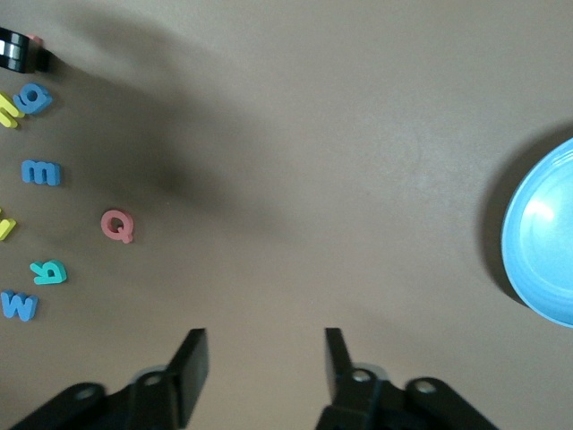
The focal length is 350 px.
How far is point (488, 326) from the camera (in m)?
0.367
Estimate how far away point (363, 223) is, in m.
0.353
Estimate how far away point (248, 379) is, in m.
0.405
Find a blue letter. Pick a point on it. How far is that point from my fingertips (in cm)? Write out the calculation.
Where the fingertips would meet: at (265, 342), depth ≈ 16.4 cm
Blue letter: at (42, 172), depth ≈ 36.0 cm
Ahead = object depth - fingertip depth = 36.0 - 16.4 = 19.6 cm
Right of the fingertips ≈ -24.7 cm
Down from the fingertips ≈ -10.6 cm
Distance = √(ahead² + right² + down²) = √(19.6² + (-24.7)² + (-10.6)²) = 33.3 cm
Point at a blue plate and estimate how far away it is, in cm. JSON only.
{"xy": [538, 223], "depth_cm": 33.1}
